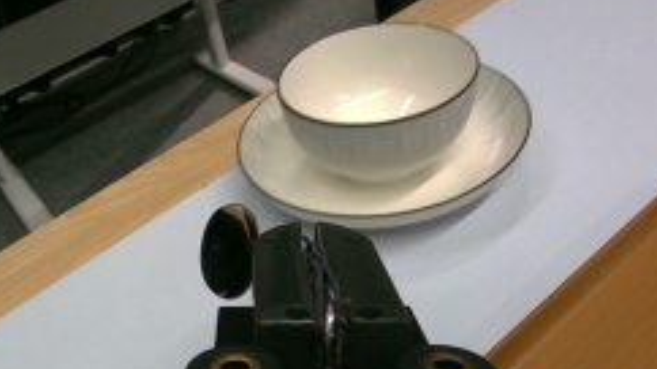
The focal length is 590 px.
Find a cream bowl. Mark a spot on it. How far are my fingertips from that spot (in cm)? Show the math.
Where the fingertips would meet: pixel (306, 289), depth ≈ 11.2 cm
Cream bowl: pixel (378, 85), depth ≈ 38.6 cm
Forward = object depth - fingertip depth = 38.6 - 11.2 = 27.4 cm
Right of the fingertips ≈ 7.4 cm
Down from the fingertips ≈ -11.8 cm
Total distance = sqrt(forward^2 + right^2 + down^2) = sqrt(27.4^2 + 7.4^2 + (-11.8)^2) = 30.7 cm
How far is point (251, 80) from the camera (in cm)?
171.7
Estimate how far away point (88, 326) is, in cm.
34.6
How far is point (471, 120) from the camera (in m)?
0.374
